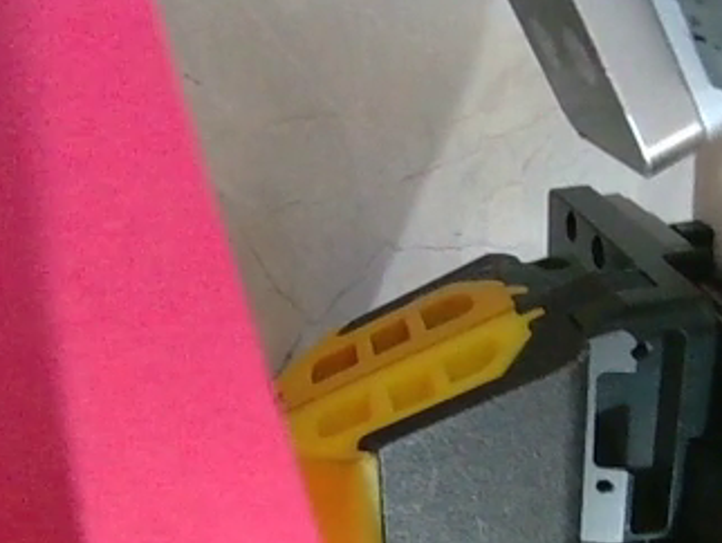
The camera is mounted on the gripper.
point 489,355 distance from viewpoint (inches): 5.9
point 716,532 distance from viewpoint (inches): 5.4
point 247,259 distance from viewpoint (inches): 6.7
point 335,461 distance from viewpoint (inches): 5.5
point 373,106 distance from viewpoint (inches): 8.2
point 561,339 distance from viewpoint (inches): 5.6
